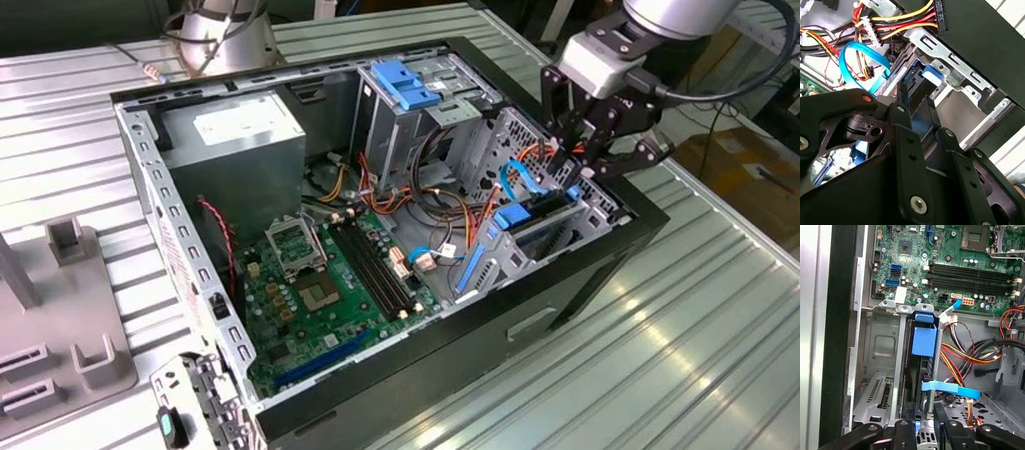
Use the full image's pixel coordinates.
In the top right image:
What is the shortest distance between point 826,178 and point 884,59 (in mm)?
275

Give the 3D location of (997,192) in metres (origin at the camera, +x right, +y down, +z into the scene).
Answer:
(0.042, 0.039, 0.106)

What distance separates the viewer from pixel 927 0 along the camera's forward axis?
0.443 ft

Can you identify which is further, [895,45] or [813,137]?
[895,45]

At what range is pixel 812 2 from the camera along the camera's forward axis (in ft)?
0.753

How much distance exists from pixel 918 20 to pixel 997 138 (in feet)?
0.372

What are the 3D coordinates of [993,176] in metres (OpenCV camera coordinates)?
(0.042, 0.033, 0.111)

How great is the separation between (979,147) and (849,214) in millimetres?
144

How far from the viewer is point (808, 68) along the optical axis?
1.008ft

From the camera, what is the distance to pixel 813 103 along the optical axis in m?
0.085

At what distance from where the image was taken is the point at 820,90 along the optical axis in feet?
1.019

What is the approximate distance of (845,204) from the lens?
0.060 metres

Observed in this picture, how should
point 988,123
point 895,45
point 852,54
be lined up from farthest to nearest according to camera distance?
point 852,54 > point 895,45 > point 988,123

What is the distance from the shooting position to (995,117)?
17.9 centimetres

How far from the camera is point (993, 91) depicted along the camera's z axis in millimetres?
170

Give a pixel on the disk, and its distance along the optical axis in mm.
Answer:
(932, 75), 166 mm

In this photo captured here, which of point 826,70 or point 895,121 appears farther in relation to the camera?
point 826,70

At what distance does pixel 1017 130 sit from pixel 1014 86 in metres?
0.039
